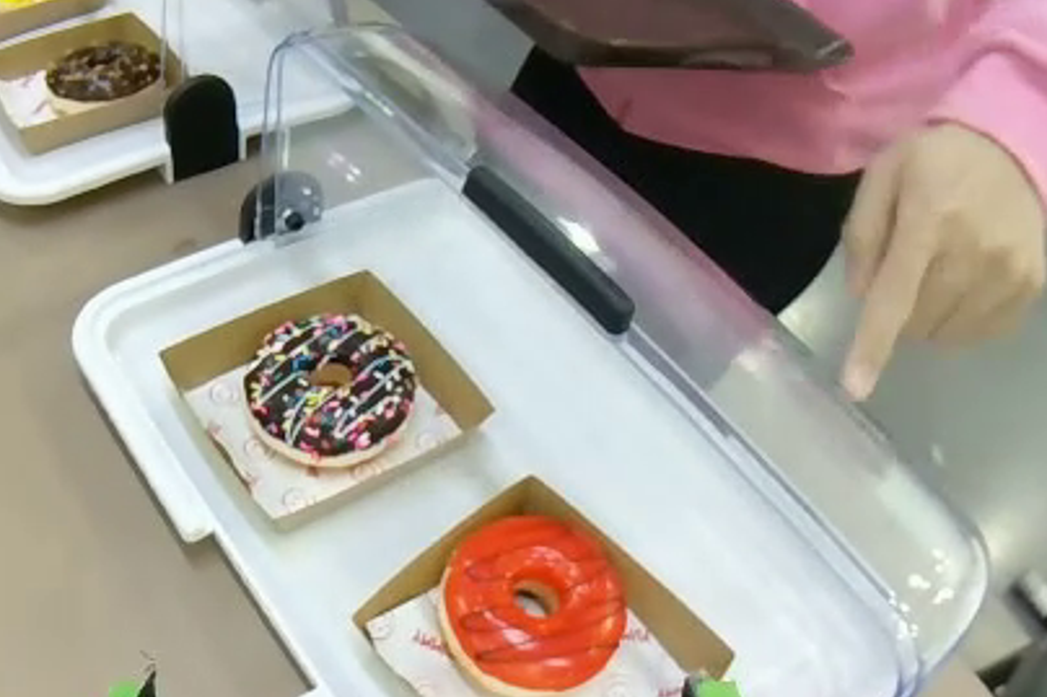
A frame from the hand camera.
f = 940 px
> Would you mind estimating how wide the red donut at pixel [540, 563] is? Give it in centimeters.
8.9cm.
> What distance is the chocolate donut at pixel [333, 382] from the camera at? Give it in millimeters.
526mm.
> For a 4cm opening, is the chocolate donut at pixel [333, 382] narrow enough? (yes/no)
No.
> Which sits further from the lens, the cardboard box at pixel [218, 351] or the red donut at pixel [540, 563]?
The cardboard box.
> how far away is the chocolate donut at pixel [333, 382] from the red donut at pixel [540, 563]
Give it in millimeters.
160mm.
